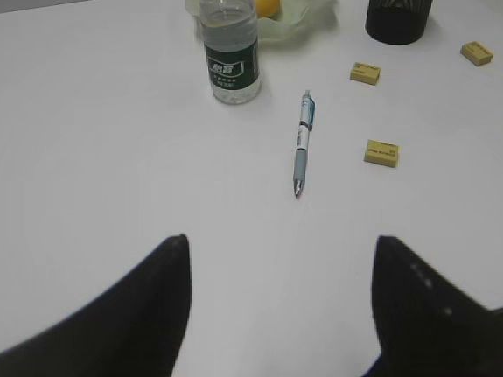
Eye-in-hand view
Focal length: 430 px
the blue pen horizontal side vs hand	Right
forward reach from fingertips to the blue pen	32.5 centimetres
